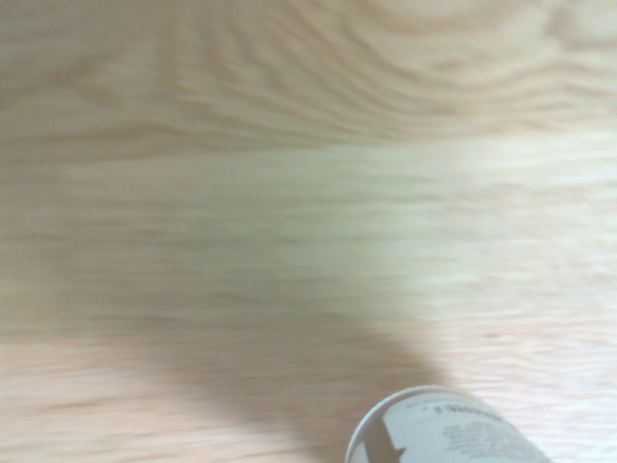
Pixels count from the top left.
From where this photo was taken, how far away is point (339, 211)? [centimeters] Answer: 17.4 cm
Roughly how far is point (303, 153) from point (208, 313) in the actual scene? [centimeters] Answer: 5.5 cm
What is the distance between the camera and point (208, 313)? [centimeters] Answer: 17.4 cm
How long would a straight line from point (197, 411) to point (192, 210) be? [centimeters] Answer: 6.0 cm
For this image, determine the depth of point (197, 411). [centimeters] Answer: 17.5 cm
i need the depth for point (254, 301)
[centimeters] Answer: 17.4 cm
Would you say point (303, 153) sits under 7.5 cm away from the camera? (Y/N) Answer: N
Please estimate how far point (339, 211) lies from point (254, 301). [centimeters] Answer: 3.7 cm
